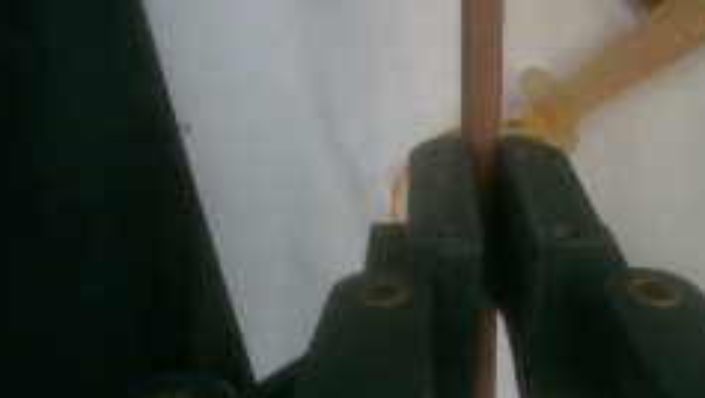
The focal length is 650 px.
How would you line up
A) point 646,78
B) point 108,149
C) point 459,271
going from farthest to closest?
point 108,149
point 646,78
point 459,271

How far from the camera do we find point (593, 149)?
17.8cm

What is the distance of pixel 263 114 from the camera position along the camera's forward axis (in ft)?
0.595

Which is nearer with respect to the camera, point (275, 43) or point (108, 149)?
point (275, 43)

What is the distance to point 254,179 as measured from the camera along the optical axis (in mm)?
181

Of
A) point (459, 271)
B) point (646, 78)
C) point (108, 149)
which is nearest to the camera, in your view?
point (459, 271)

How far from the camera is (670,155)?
0.583 feet

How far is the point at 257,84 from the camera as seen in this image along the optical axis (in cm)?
18.1

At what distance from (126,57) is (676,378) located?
0.181 m

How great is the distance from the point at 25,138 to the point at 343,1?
10.4 centimetres

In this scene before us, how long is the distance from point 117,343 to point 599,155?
0.151 metres

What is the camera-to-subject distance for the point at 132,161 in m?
0.198

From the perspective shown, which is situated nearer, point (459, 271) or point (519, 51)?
point (459, 271)

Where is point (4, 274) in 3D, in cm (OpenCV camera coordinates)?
(-10.0, 2.1, 20.1)

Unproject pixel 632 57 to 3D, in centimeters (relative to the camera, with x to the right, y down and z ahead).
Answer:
(7.6, -3.8, 16.6)

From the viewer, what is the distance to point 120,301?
20.3cm

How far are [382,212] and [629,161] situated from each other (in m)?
0.072

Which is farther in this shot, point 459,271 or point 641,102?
point 641,102

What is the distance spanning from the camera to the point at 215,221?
0.181 m

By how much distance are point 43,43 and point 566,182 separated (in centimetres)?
18.2

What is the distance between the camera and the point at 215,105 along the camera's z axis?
0.182 m

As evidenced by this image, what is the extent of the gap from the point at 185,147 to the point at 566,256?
132mm

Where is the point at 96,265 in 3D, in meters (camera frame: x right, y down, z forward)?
(-0.075, 0.019, 0.203)
